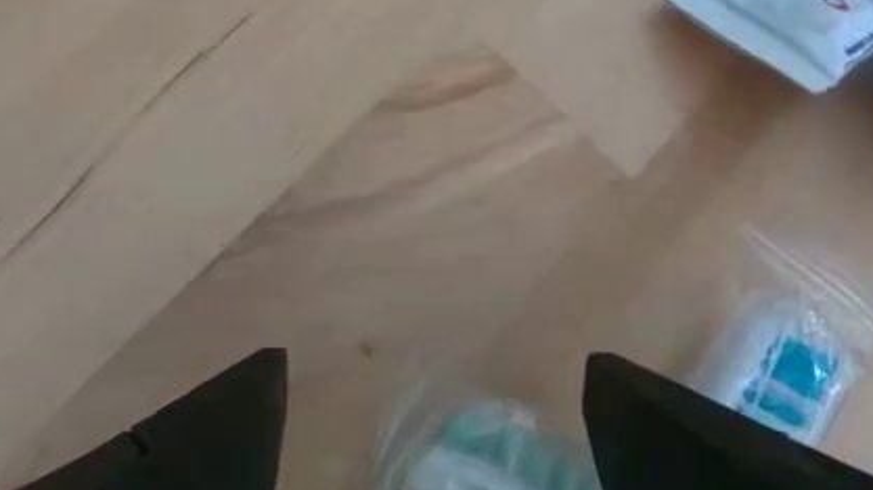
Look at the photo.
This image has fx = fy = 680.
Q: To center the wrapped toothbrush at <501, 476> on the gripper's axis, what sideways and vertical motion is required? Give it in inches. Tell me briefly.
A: Move 0.3 inches right and 0.7 inches down.
